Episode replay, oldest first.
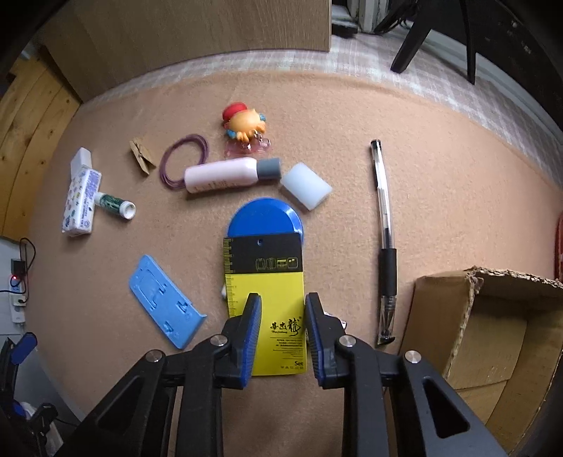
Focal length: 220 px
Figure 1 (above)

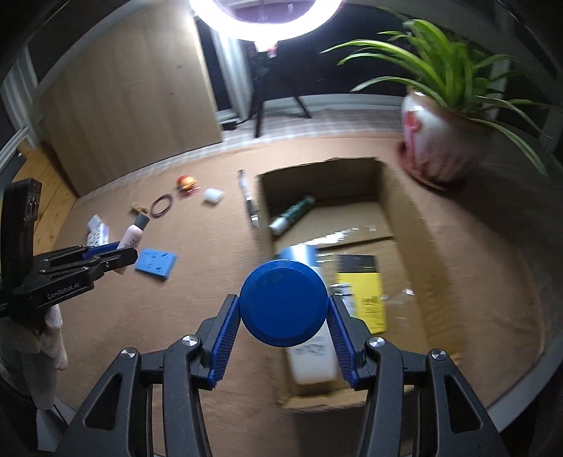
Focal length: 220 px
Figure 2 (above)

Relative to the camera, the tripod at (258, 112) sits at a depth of 0.404 m.
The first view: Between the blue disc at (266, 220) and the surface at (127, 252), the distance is 0.150 m.
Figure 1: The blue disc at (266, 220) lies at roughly 0.141 m from the camera.
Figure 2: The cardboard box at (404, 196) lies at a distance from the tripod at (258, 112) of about 0.346 m.
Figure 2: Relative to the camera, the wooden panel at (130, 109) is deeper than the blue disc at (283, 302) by 0.237 m.
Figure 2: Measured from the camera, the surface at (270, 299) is 0.109 m away.
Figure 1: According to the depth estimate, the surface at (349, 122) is 0.168 m from the camera.
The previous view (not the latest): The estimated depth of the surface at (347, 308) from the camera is 0.145 m.
